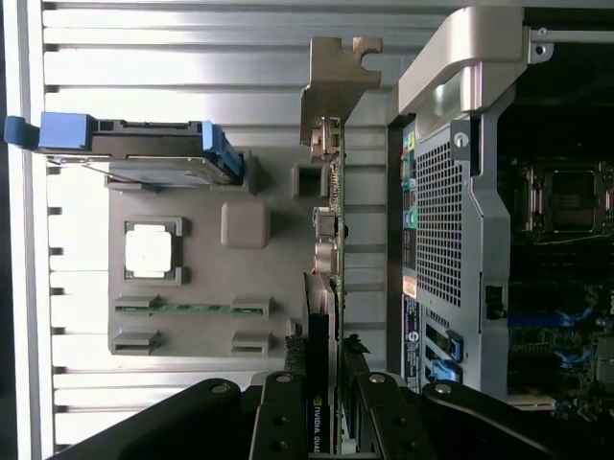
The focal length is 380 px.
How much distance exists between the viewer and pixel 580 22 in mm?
213

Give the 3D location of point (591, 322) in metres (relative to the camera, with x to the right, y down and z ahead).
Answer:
(0.284, 0.088, 0.372)

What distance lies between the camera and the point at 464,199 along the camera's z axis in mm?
234

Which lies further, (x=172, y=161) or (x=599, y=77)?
(x=599, y=77)

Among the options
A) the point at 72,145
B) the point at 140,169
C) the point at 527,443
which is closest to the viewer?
the point at 527,443

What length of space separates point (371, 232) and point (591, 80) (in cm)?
21.7

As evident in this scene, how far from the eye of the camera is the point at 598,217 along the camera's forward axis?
0.36 metres

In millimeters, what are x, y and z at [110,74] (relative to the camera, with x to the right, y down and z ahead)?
(-194, -159, 371)

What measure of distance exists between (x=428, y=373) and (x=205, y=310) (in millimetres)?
218

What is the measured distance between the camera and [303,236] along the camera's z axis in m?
0.37

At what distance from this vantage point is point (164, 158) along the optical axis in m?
0.22

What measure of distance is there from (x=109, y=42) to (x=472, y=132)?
353mm

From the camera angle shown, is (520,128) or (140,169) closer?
(140,169)

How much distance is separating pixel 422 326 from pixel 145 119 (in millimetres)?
341

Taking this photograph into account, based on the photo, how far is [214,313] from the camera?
0.35 metres

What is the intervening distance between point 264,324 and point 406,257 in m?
0.15

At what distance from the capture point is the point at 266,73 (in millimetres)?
374

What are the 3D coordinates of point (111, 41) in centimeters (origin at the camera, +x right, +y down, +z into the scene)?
(-19.3, -19.1, 37.0)

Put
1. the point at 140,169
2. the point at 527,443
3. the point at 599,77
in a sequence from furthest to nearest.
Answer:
the point at 599,77, the point at 140,169, the point at 527,443

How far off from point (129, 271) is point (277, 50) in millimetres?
259

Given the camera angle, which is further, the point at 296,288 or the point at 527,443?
the point at 296,288

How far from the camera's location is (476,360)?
219 mm

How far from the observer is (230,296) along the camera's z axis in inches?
14.66
